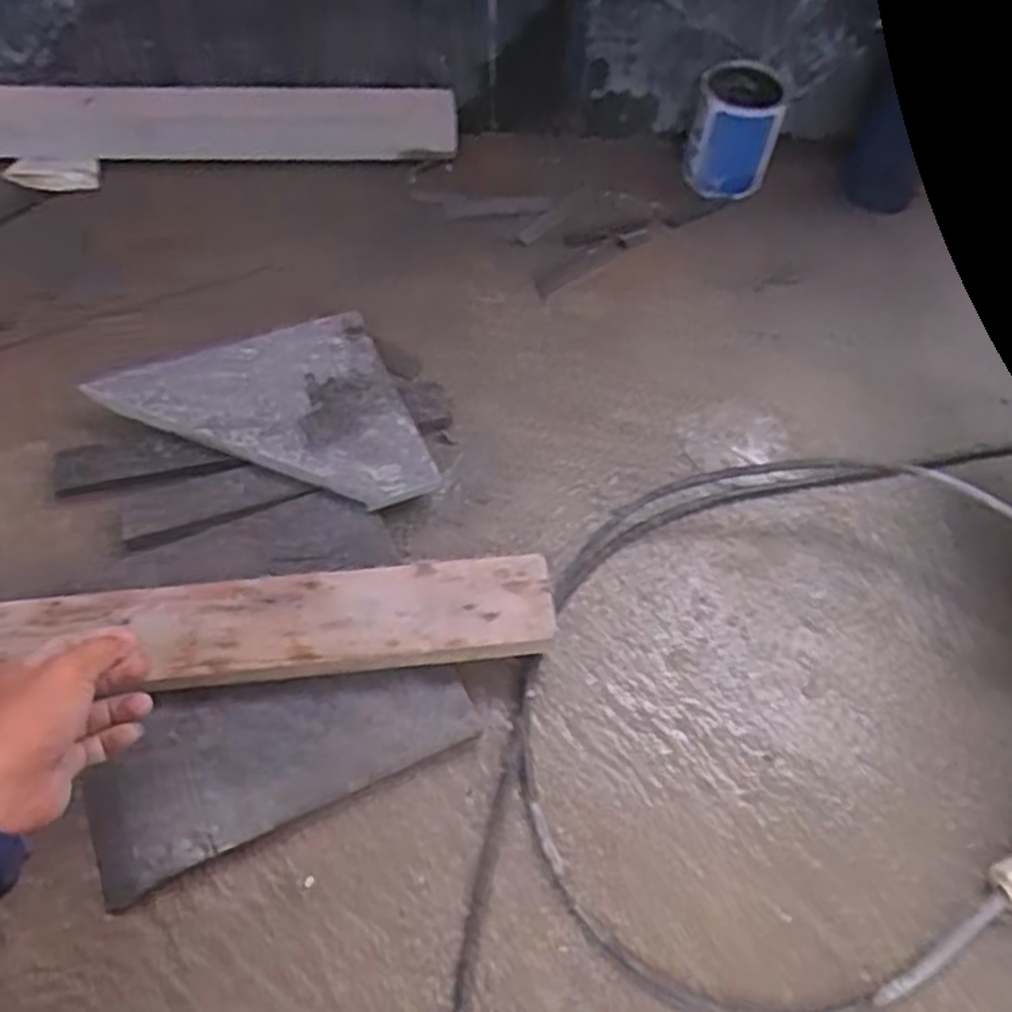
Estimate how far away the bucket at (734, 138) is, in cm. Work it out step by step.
Edge pixels: (749, 59), (717, 199)
Physical size ~ 17.8 cm
Size in the image = sqrt((749 - 717)**2 + (199 - 59)**2) = 144 px
Focal length ~ 810 px
Distance = focal length * physical size / size in the image = 810 * 17.8 / 144 = 100.1 cm
